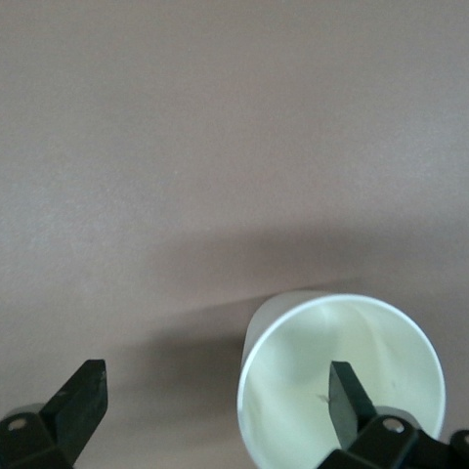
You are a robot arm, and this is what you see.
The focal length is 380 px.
required lateral move for the cup at column 304, row 329: right
measured depth of the cup at column 304, row 329: 0.217 meters
fingers-to-cup at column 304, row 329 vertical offset, tool frame: 0.006 meters up
